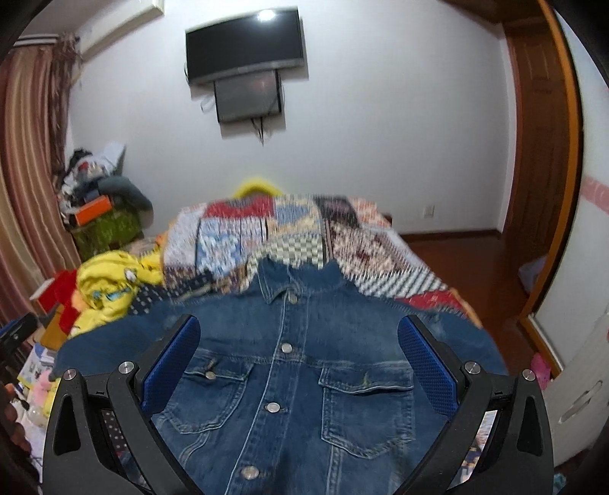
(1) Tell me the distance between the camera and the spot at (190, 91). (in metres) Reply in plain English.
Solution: That's 1.148 m.
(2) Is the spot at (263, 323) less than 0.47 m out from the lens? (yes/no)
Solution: yes
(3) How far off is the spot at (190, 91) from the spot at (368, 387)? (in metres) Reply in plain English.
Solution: Around 1.703 m, point to point.
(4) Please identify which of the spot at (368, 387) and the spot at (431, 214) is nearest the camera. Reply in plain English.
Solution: The spot at (368, 387), I think.
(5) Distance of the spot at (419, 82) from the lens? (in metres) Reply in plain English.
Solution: Somewhere near 1.098 m.
